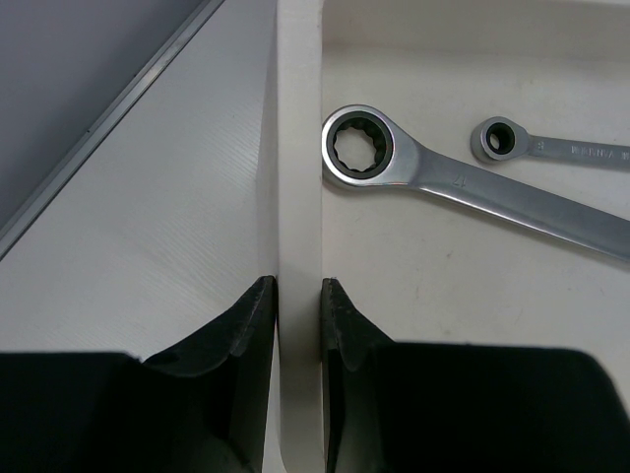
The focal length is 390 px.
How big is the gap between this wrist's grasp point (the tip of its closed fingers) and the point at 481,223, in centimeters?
7.9

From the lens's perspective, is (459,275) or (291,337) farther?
(459,275)

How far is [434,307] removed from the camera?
6.08 inches

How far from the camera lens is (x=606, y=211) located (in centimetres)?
16.3

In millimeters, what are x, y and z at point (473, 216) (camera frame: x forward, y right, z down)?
(155, 66, -11)

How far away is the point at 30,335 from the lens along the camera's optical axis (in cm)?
34.7

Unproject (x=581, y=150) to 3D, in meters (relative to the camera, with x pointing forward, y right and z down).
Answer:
(0.159, 0.113, -0.039)

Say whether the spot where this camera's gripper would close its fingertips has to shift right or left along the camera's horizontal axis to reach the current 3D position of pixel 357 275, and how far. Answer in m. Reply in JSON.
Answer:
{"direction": "right", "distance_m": 0.024}

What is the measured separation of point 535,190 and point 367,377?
5.81 inches

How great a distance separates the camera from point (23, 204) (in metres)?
0.358

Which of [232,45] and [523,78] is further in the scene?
[232,45]

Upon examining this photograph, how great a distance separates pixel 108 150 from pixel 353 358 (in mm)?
370

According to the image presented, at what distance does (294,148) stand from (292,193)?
1.4cm

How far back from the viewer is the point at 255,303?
0.113 m

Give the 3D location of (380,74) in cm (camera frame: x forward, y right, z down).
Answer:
(14.7, 2.7, -6.5)

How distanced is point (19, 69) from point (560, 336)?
0.379 meters

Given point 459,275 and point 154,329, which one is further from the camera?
point 154,329

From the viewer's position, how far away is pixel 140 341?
1.189ft

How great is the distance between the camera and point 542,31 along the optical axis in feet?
0.466

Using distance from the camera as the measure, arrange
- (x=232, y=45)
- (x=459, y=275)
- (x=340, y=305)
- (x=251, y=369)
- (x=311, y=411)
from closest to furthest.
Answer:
(x=251, y=369) → (x=340, y=305) → (x=311, y=411) → (x=459, y=275) → (x=232, y=45)

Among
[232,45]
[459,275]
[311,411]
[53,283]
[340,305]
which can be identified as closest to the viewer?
[340,305]

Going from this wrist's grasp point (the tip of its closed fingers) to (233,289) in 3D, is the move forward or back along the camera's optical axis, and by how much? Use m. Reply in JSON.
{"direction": "forward", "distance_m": 0.228}

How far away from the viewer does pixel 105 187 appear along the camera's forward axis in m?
0.361

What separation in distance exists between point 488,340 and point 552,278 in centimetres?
3.8

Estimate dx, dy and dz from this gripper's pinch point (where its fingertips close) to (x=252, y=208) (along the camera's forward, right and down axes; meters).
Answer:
(0.233, -0.053, -0.051)

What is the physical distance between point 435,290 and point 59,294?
34.6 cm

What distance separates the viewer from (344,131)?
0.480ft
